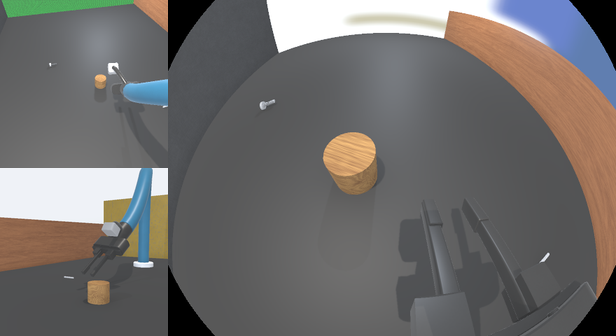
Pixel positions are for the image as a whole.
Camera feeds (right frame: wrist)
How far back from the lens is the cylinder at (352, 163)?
127 millimetres
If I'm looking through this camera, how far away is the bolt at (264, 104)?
233 millimetres
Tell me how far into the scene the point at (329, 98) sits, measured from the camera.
249 millimetres
